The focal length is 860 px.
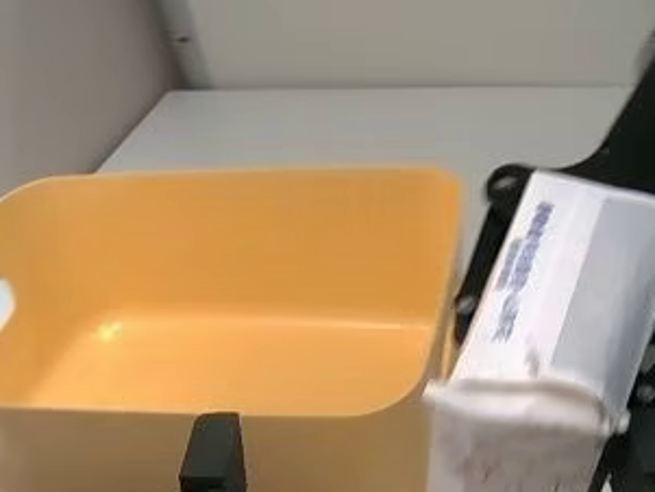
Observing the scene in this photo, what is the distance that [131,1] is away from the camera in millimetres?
891

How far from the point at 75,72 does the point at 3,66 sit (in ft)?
0.324

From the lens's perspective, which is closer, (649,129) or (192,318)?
(649,129)

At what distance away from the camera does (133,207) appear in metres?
0.567

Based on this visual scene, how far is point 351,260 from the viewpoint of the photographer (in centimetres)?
56.0

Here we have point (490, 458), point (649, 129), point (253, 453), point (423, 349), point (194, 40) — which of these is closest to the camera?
point (490, 458)

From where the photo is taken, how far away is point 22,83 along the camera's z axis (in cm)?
73.9

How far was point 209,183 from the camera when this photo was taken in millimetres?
546

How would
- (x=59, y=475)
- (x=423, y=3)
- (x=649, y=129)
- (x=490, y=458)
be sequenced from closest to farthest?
1. (x=490, y=458)
2. (x=649, y=129)
3. (x=59, y=475)
4. (x=423, y=3)

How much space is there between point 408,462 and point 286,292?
8.33 inches

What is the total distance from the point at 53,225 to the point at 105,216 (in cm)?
3.4

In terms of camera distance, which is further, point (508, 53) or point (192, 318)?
point (508, 53)

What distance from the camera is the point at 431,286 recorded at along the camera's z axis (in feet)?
1.815

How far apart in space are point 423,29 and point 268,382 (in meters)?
0.449

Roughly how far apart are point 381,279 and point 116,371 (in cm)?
18.9

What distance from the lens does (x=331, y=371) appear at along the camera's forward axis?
55.3 centimetres

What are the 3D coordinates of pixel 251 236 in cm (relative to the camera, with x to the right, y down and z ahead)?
(-4.8, -0.5, 56.3)

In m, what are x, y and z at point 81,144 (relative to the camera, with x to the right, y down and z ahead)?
(-0.225, -0.091, 0.825)

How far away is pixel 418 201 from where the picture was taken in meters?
0.527

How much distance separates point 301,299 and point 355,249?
5.7cm

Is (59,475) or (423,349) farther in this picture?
(423,349)

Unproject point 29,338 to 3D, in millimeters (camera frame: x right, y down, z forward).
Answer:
(-191, 61, 565)

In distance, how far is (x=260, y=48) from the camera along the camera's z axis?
0.929 metres
